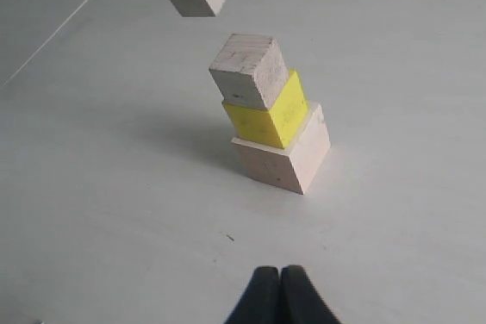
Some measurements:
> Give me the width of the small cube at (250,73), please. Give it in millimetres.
Roughly 76 mm
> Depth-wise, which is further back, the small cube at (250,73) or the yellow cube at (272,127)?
The yellow cube
